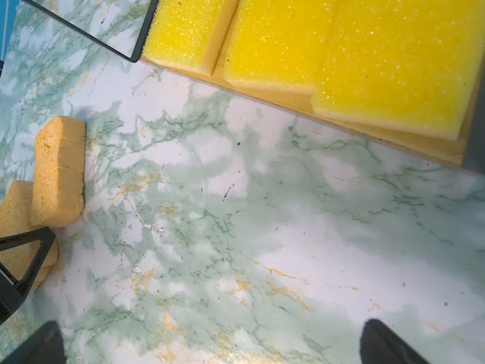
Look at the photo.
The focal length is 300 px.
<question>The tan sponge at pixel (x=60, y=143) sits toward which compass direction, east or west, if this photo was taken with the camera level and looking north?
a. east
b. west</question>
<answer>b. west</answer>
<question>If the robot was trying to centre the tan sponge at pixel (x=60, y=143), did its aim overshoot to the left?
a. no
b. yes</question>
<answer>a. no</answer>
